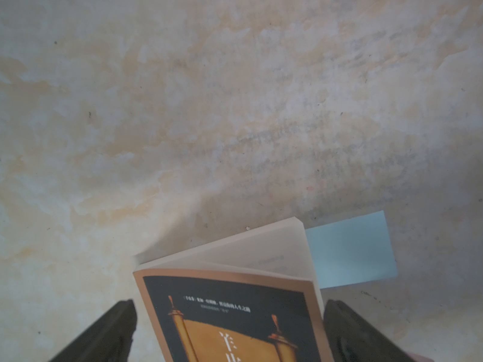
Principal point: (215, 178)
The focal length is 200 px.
In inches, how far is the pale blue-green sticky note from the fingertips along x, y and z, given camera axes x right, y down, z forward? Positive values mean it lies in that axis's positive direction from the fingertips. [4.4, -0.2, 3.1]
Give the vector from the gripper fingertips to the book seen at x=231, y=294 in inches, in the camera frame with x right, y down, z forward. [0.3, 0.5, 1.3]
